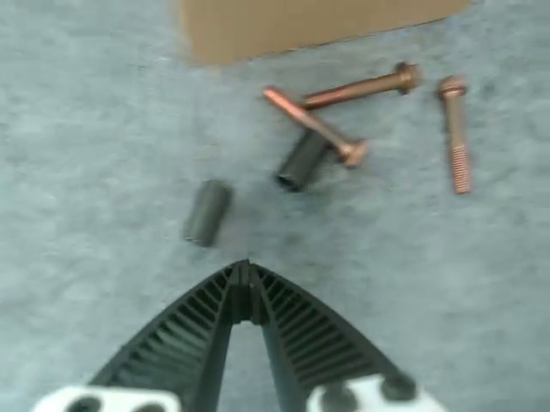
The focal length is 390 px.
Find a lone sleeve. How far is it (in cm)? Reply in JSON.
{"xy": [208, 213], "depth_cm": 20.9}
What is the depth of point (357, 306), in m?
0.23
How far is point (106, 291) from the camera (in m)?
0.21
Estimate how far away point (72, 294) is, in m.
0.21
